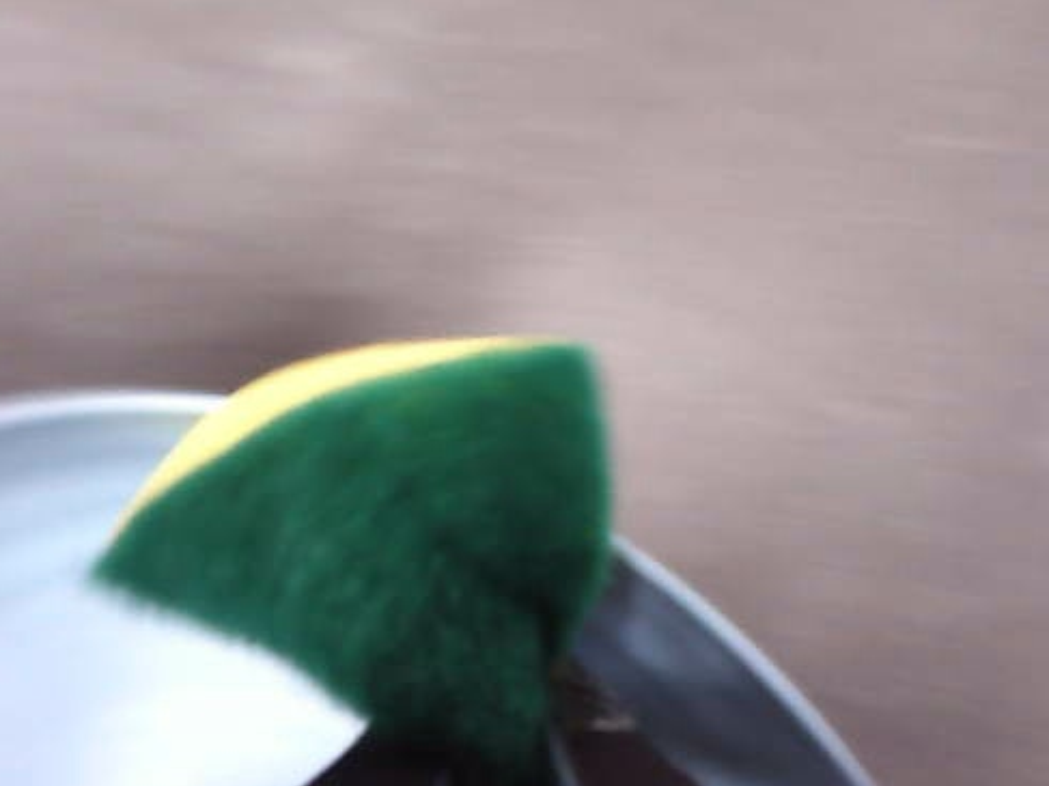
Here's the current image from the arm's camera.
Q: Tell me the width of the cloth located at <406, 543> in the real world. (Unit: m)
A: 0.048m
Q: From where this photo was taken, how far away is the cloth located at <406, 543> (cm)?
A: 9.9cm
